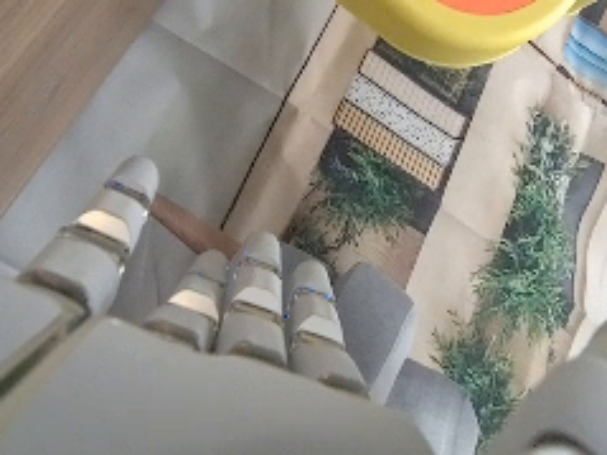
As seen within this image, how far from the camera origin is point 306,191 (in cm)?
55.1

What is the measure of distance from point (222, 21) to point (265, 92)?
0.074 meters

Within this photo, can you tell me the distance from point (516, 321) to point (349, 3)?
34.8 cm

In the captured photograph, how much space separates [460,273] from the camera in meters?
0.572

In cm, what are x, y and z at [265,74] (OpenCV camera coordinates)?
(-3.5, -13.8, 55.9)

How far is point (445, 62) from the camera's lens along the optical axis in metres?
0.441

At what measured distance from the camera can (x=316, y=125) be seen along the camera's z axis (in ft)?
1.836

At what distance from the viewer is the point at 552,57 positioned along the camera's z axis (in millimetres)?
693

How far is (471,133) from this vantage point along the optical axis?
612mm

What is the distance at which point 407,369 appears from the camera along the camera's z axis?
539 millimetres

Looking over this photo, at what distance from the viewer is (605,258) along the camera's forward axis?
26.14 inches

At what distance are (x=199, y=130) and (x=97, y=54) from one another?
0.372 ft

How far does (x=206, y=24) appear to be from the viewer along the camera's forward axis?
552mm

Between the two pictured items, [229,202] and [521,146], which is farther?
[521,146]

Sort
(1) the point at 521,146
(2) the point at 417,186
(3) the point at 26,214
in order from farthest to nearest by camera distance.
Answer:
(1) the point at 521,146
(2) the point at 417,186
(3) the point at 26,214

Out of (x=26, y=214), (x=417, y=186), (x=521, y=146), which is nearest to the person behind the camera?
(x=26, y=214)

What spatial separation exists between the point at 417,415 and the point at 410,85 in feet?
1.029

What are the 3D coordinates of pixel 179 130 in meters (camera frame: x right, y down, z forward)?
(-0.117, -0.086, 0.557)

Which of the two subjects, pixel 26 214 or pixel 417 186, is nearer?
pixel 26 214

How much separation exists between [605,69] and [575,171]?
0.464 ft

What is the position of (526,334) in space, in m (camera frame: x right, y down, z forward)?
(0.240, 0.105, 0.581)

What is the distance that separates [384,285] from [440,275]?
65 millimetres

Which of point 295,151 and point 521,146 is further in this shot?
point 521,146
